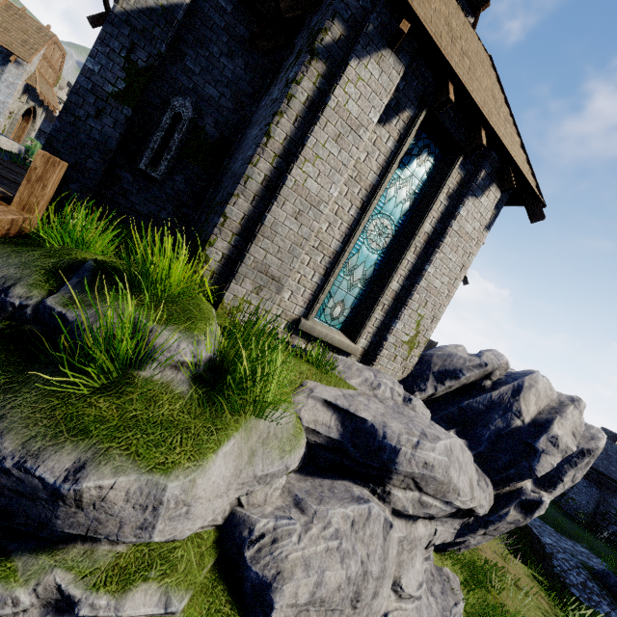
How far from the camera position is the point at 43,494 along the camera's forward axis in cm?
223

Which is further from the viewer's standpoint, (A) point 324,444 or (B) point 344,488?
(A) point 324,444

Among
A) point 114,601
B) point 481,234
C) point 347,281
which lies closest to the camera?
point 114,601

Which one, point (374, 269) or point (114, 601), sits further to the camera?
point (374, 269)

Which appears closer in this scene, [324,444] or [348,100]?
[324,444]

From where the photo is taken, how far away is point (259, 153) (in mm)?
5086

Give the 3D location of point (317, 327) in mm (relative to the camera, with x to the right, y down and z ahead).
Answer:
(188, 387, 6344)

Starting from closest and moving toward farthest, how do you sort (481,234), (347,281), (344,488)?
(344,488) → (347,281) → (481,234)

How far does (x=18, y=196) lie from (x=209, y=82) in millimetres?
4609

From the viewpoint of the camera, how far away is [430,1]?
5.91 m

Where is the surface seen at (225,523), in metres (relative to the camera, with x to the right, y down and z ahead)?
(-0.94, 2.43, 3.49)

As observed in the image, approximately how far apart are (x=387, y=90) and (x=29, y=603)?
7.88 m

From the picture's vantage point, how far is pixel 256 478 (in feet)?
10.6

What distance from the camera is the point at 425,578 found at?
630 cm

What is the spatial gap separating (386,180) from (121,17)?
19.7ft

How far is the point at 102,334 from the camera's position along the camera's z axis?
2.86 metres

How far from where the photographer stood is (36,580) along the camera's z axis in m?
2.56

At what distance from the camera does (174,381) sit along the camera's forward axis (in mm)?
3096

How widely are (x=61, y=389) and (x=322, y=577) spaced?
319 centimetres

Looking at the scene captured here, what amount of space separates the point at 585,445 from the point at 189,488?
9938 mm

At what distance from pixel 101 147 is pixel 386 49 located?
5.81m

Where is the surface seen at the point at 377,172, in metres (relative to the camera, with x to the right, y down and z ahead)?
(1.36, -2.70, 6.10)

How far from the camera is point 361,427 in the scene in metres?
4.82
